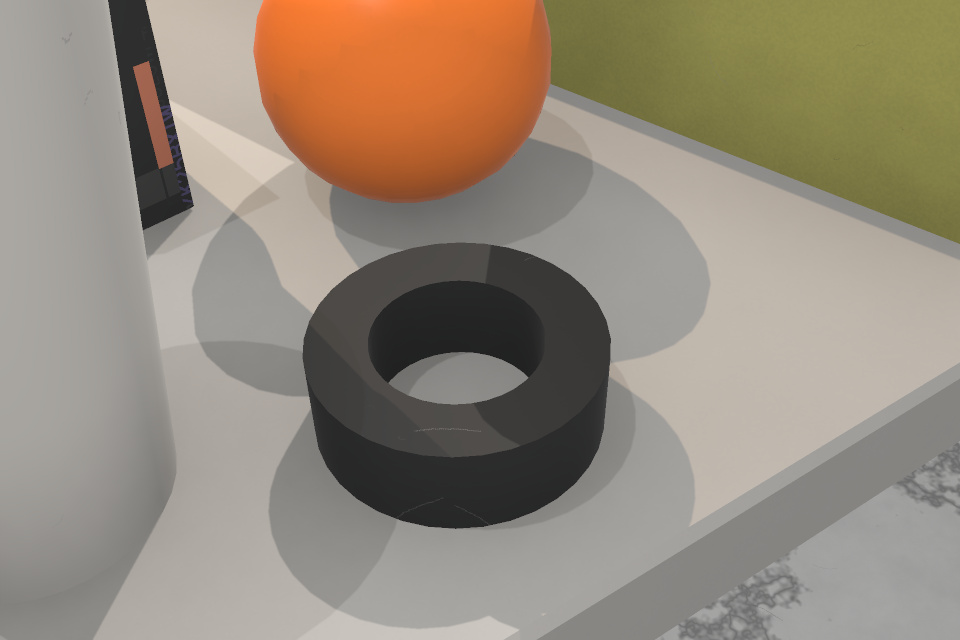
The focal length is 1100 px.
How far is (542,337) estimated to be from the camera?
202 mm

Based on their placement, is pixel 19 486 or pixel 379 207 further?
pixel 379 207

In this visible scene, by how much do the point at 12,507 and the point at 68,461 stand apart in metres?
0.010

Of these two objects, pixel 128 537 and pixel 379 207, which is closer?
pixel 128 537

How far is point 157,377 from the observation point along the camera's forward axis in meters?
0.180

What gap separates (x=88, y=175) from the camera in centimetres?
14.1

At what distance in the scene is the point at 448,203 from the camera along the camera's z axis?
25.9 centimetres

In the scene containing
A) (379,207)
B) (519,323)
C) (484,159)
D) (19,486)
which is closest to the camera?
(19,486)

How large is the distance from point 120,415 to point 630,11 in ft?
0.532

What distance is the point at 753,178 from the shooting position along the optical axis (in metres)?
0.264

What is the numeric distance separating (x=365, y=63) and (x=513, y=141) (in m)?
0.039

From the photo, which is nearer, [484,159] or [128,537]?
[128,537]

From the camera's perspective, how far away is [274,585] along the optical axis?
0.597 feet

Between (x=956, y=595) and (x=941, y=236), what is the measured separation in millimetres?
1045

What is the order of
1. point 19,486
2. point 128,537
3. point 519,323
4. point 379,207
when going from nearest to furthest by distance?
point 19,486 < point 128,537 < point 519,323 < point 379,207

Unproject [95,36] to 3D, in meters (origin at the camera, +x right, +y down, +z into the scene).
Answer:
(-0.048, -0.035, 0.136)

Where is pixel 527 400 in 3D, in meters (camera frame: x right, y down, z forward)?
(0.008, 0.014, 0.186)

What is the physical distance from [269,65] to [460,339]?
2.78 inches

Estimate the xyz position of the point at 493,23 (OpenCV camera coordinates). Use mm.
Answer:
(3, -60, 222)

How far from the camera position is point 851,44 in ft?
0.772

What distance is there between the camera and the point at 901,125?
238 millimetres

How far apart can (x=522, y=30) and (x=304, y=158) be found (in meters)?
0.054

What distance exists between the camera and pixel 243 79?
0.989 ft
